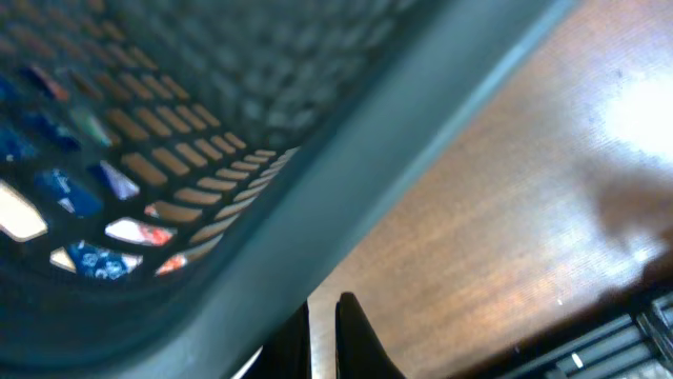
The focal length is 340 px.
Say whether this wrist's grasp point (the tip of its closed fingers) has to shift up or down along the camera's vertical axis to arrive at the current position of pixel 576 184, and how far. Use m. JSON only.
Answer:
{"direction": "up", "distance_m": 0.039}

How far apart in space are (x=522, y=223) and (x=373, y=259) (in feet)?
0.48

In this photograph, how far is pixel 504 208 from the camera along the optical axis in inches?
12.88

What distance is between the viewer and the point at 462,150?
321 mm

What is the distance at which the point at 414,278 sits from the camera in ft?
1.14

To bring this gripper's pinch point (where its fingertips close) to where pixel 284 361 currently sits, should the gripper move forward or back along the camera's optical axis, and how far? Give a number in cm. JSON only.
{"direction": "back", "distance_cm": 3.3}

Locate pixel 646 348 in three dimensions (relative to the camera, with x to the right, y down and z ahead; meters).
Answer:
(0.290, 0.149, 0.319)

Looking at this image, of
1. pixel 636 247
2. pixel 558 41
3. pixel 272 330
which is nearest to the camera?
pixel 272 330

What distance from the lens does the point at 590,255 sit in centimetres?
32.7

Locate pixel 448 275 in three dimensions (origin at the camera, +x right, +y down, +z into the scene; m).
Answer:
(0.111, 0.085, 0.344)

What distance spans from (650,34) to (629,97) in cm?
5.2

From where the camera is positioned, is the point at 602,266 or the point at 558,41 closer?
the point at 558,41

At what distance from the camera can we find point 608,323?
12.73 inches

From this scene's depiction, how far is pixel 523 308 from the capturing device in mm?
343

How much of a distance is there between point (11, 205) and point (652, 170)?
613mm

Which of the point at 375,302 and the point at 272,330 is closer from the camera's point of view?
the point at 272,330

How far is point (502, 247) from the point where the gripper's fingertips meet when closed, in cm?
28.9

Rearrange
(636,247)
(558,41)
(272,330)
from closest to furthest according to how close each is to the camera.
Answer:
(272,330)
(558,41)
(636,247)

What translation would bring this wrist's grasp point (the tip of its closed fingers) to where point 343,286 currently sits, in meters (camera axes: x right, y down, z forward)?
(0.006, 0.067, 0.263)

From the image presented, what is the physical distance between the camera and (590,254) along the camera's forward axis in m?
0.33

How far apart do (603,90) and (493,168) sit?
0.374ft

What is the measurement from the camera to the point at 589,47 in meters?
0.29

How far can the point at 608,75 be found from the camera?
0.30 meters

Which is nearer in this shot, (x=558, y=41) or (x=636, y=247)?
(x=558, y=41)

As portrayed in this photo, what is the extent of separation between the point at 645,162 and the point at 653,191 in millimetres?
28

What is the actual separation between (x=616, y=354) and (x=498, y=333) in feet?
0.34

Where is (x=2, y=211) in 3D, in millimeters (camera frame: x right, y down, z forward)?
(-335, 20, 338)
